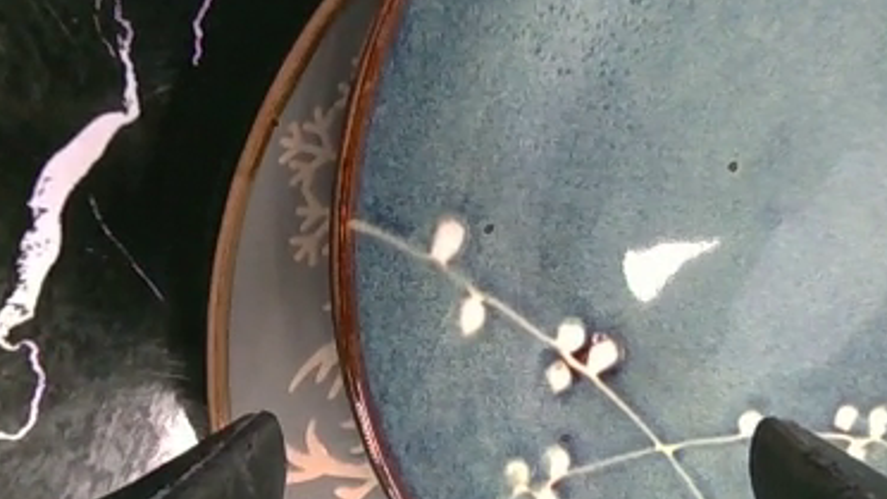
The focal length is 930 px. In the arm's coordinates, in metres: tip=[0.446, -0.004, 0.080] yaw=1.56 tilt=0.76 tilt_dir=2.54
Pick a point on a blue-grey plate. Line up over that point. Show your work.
Blue-grey plate: pixel (766, 82)
Where the gripper would land: (447, 384)
Gap right in the image: about 0.074 m
Gap up in the image: about 0.057 m
Image right, in the arm's axes = (cos(yaw), sin(yaw)) = (cos(1.56), sin(1.56)) = (0.011, 1.000)
Image up, in the arm's axes = (-sin(yaw), cos(yaw)) = (-1.000, 0.011)
Move = gap right * image right + gap up * image up = 0.074 * (0.011, 1.000) + 0.057 * (-1.000, 0.011) = (-0.056, 0.075) m
New position = tip + move = (0.446, -0.004) + (-0.056, 0.075) = (0.390, 0.071) m
Distance to move = sqrt((-0.056)^2 + 0.075^2) = 0.094 m
Lined up already (within 0.02 m)? 0.094 >= 0.02, so no
